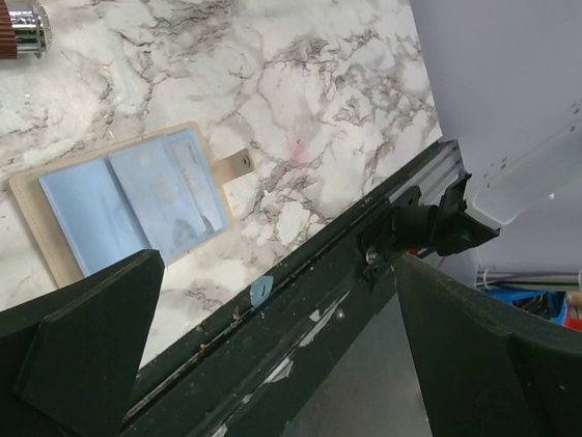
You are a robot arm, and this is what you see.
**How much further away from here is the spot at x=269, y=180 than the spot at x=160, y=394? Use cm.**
10.1 cm

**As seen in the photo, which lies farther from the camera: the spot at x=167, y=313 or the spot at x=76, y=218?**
The spot at x=167, y=313

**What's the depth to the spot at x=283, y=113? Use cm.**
45.3 cm

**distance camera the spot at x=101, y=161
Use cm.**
29.6 cm

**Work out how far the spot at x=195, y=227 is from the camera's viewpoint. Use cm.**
35.0 cm

